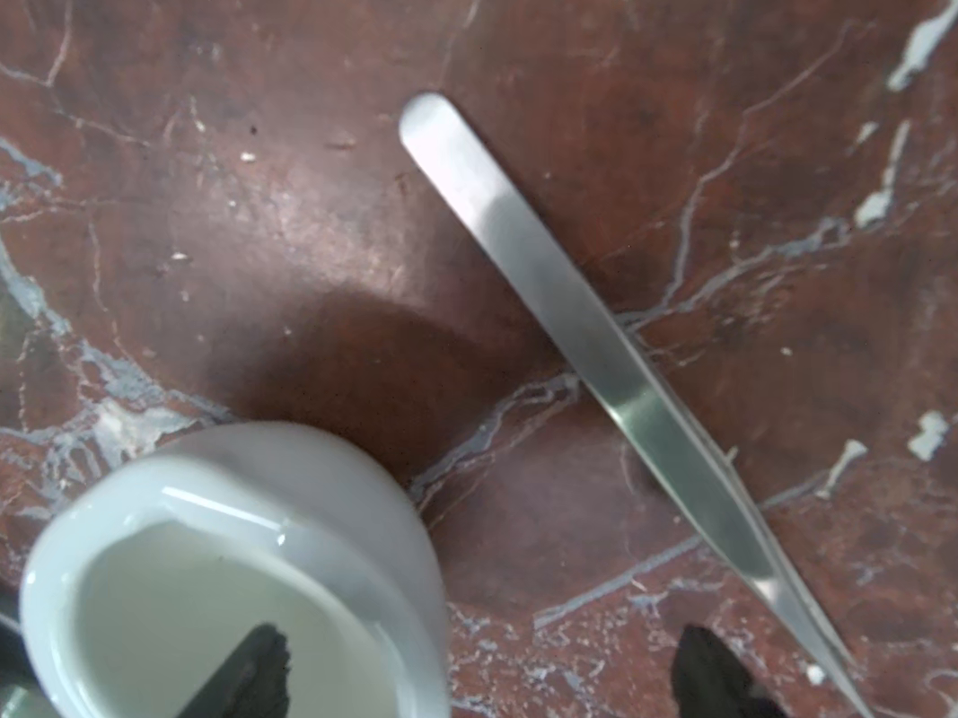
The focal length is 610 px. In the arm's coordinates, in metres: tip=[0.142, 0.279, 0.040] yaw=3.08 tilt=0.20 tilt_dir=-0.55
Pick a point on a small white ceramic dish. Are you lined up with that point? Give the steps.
Small white ceramic dish: pixel (253, 525)
Where the gripper would land: (466, 654)
Offset right in the picture ~ -0.029 m
Offset up in the picture ~ 0.024 m
Picture right, in the arm's axes = (cos(yaw), sin(yaw)) = (cos(3.08), sin(3.08)) = (-0.998, 0.062)
Picture up, in the arm's axes = (-sin(yaw), cos(yaw)) = (-0.062, -0.998)
Move = offset right * picture right + offset up * picture up = -0.029 * (-0.998, 0.062) + 0.024 * (-0.062, -0.998) = (0.027, -0.026) m
New position = tip + move = (0.142, 0.279) + (0.027, -0.026) = (0.169, 0.253) m
Length of the move = sqrt(0.027**2 + (-0.026)**2) = 0.037 m
Lined up (within 0.02 m)? 0.037 >= 0.02, so no
